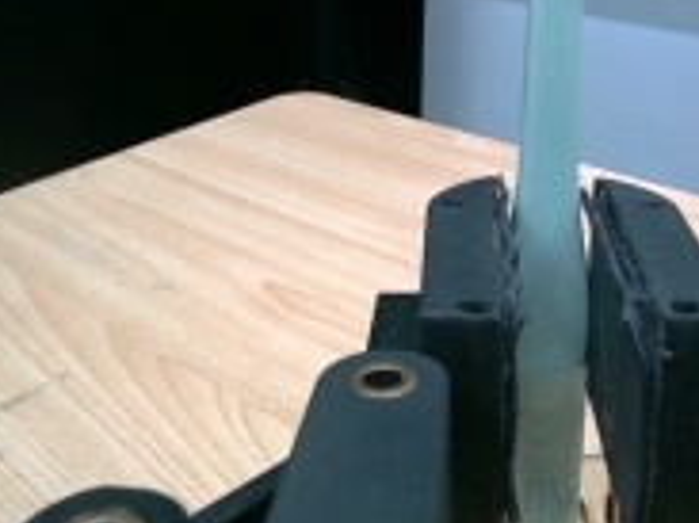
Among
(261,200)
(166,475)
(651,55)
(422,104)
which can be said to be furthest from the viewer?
(422,104)

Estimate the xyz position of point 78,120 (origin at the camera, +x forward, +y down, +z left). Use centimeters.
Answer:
(144.0, -23.7, 44.2)

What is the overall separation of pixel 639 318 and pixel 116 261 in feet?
0.99

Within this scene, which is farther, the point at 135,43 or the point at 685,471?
the point at 135,43

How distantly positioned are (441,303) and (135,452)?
196 millimetres

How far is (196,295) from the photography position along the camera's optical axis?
329 millimetres

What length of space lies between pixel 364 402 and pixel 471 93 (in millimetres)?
1647

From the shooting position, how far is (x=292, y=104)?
0.52 m

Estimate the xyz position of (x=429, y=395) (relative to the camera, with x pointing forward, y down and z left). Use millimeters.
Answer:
(72, 11, -7)

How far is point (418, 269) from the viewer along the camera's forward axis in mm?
340

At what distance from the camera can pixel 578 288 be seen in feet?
0.33

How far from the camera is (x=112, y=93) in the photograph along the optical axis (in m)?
1.46

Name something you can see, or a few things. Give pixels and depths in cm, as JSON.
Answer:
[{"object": "pale green toothbrush", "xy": [548, 124], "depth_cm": 10.0}]

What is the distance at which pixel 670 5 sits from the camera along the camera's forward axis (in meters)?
1.33

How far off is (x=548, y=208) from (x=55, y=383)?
8.82 inches

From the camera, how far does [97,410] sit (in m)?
0.27

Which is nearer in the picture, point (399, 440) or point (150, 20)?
point (399, 440)

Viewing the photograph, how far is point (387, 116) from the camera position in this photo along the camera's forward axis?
498 millimetres
